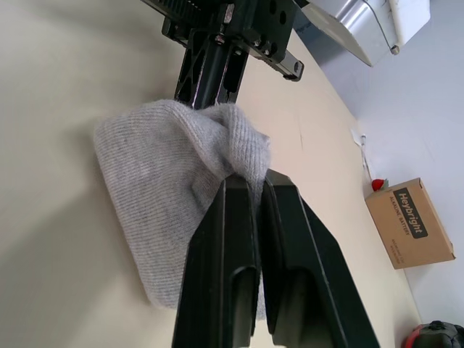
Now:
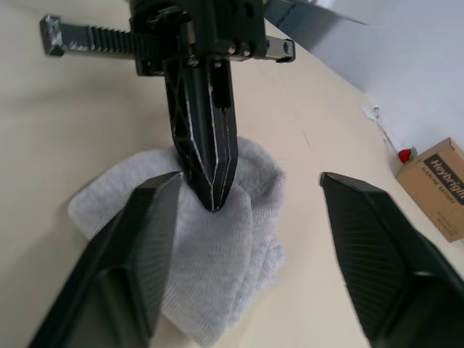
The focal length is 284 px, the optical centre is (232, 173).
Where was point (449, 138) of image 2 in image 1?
[419, 178]
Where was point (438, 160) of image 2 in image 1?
[405, 194]
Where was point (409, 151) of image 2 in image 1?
[382, 182]
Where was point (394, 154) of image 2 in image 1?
[368, 180]
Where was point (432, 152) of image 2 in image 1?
[402, 186]
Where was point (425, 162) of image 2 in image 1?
[394, 192]
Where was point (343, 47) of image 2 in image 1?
[348, 73]
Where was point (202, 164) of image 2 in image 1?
moved
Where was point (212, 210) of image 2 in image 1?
moved
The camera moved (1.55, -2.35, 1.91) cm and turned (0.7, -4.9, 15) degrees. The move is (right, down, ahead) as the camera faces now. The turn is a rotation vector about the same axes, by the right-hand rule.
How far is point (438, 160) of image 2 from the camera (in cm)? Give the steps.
In image 1: (405, 194)
Lens distortion: small
With the camera's turn undone = (405, 194) rotated by (-0.7, 4.9, -15) degrees = (440, 147)
Shift in y = 147 - 160 = -13 px
Pixels from centre = 147 - 173 = -26 px
Depth = (focal length * move down - pixels from centre * move ahead) / shift = (284 * (-2.35) - (-26) * 1.91) / (-13) = (-667.4 - (-49.66)) / (-13) = -617.74 / (-13) = 47.5 cm
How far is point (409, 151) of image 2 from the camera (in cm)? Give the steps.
In image 1: (382, 182)
Lens distortion: small
With the camera's turn undone = (382, 182) rotated by (-0.7, 4.9, -15) degrees = (412, 142)
Shift in y = 142 - 151 = -9 px, too small to triangulate
Depth by eye ~ 60.2 cm
